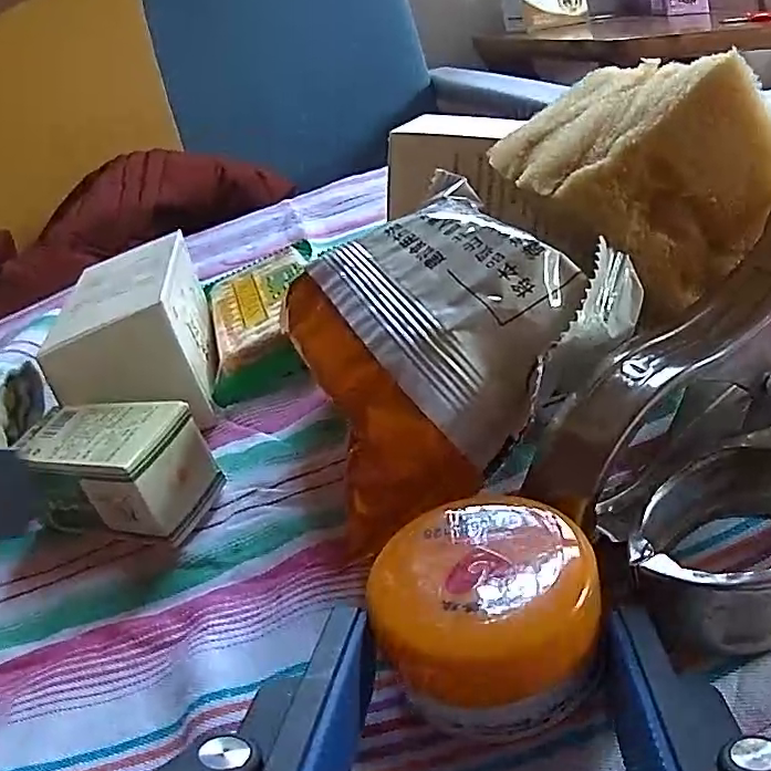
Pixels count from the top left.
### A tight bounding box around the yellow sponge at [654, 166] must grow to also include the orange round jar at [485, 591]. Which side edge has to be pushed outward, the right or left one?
Left

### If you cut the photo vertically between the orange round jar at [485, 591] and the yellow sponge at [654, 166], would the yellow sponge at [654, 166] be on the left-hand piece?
No

